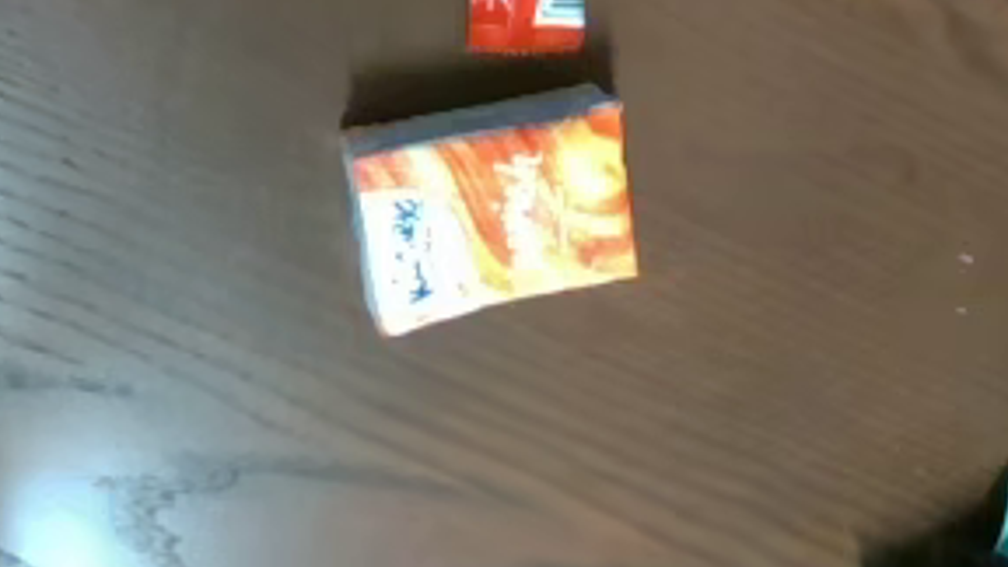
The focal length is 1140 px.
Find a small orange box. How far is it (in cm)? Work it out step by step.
Pixel: (491, 183)
Opposite edges: (362, 235), (627, 184)
Apparent size = √((627 - 362)² + (235 - 184)²) = 270 px
Actual size ≈ 7.1 cm
Depth = focal length · actual size / apparent size = 1140 · 7.1 / 270 = 30.0 cm
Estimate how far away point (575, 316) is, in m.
0.344
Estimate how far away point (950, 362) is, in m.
0.373
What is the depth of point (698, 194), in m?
0.340
